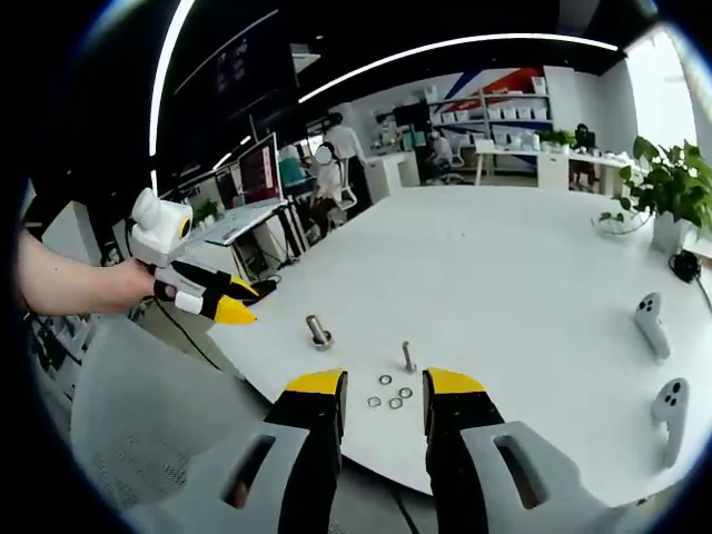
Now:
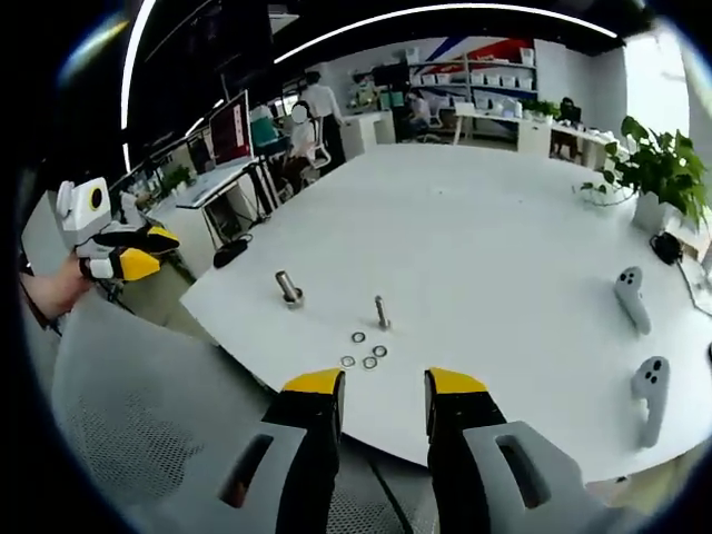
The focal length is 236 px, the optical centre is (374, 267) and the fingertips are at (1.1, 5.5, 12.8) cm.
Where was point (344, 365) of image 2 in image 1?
[371, 405]
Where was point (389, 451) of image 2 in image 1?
[409, 485]
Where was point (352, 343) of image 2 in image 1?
[379, 385]
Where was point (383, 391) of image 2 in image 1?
[407, 428]
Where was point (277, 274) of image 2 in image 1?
[307, 317]
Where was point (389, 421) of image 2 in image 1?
[412, 457]
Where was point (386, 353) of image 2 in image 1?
[412, 394]
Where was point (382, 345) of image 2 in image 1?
[408, 387]
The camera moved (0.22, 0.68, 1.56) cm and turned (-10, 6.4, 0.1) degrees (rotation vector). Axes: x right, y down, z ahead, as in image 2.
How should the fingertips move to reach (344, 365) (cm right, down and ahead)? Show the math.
Same point in image 1: (371, 405)
Lens distortion: too large to triangulate
Estimated depth ~ 28.0 cm
Right of the camera ~ -3.8 cm
Down from the camera ~ 12.5 cm
Offset = (right, down, depth) - fingertips = (-3.8, 12.5, 28.0) - (1.1, 5.5, 12.8) = (-4.9, 7.0, 15.2) cm
Between the fingers? no
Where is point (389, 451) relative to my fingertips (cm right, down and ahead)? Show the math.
Same point in image 1: (409, 485)
Lens distortion: too large to triangulate
Estimated depth ~ 18.9 cm
Right of the camera ~ 1.5 cm
Down from the camera ~ 19.1 cm
Offset = (right, down, depth) - fingertips = (1.5, 19.1, 18.9) - (1.1, 5.5, 12.8) = (0.4, 13.6, 6.1) cm
Between the fingers? no
